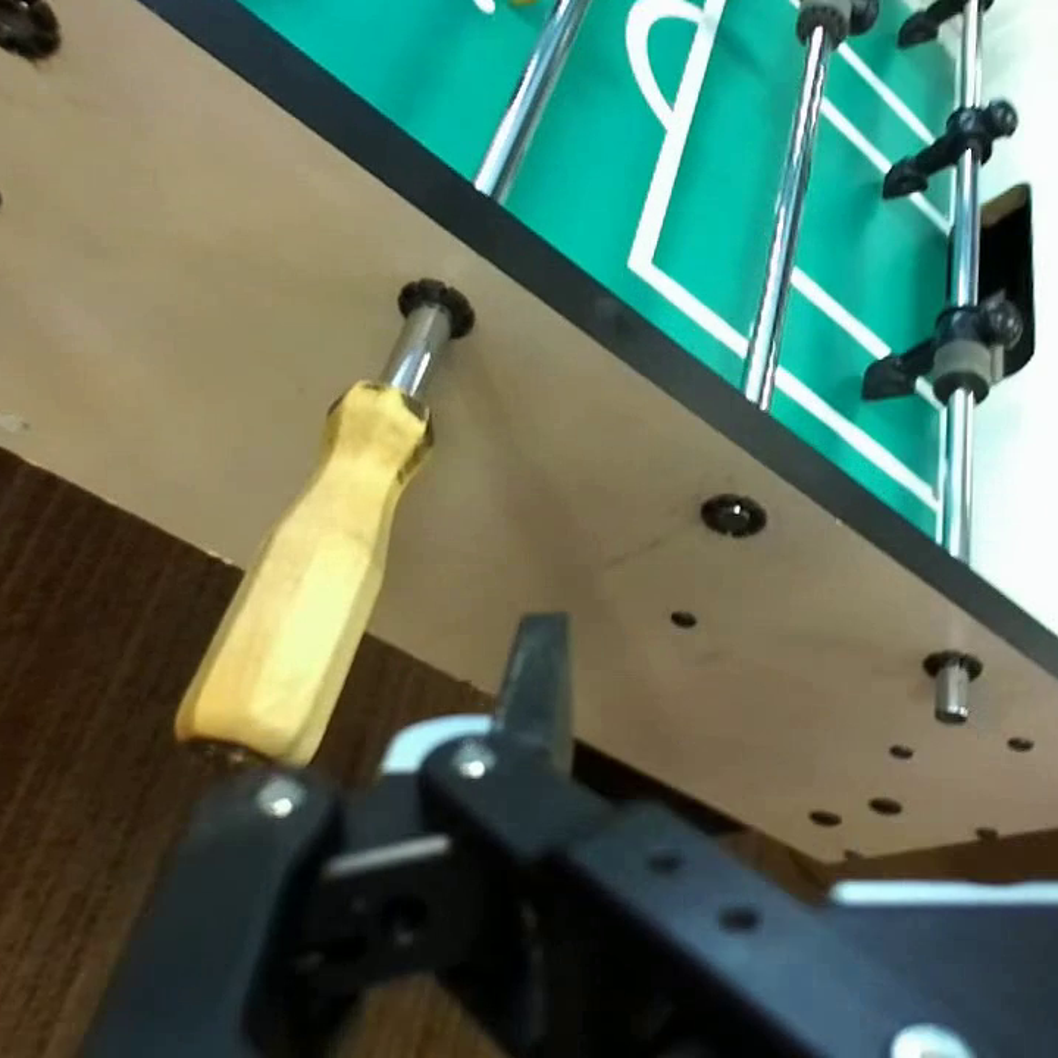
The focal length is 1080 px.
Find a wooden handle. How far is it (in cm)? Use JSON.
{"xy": [272, 673], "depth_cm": 28.9}
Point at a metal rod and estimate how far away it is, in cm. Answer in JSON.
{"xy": [788, 210], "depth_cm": 55.6}
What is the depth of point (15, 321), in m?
0.435
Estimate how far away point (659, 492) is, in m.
0.448
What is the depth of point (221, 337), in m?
0.419
